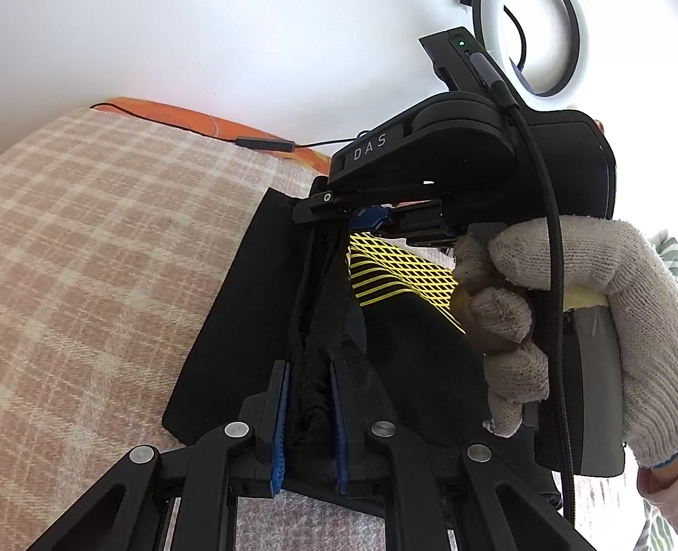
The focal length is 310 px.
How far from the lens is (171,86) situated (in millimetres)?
347

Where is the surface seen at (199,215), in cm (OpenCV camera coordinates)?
(-10.8, -4.8, 22.0)

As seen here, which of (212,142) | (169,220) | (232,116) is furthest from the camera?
(232,116)

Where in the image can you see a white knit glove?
[644, 306]

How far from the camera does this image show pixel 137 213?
191mm

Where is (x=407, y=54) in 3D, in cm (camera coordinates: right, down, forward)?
(10.2, -30.3, 33.9)

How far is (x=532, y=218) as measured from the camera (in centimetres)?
9.5

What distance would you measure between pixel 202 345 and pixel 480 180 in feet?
0.483

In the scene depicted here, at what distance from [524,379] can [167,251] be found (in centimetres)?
20.7

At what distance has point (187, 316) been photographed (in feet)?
0.520

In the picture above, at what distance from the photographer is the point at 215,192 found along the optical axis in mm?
251

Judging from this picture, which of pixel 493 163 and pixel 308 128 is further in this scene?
pixel 308 128

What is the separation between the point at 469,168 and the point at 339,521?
0.162m

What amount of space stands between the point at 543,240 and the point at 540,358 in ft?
0.135

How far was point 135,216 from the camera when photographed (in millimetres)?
188

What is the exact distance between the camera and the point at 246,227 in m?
0.237

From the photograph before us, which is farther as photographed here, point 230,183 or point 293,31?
point 293,31

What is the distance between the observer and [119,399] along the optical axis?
0.354 ft

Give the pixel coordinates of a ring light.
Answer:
(532, 23)
